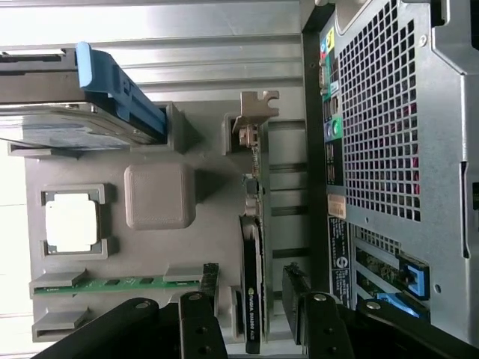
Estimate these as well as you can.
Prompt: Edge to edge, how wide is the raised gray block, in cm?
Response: around 3.0 centimetres

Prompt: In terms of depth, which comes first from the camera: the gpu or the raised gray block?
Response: the raised gray block

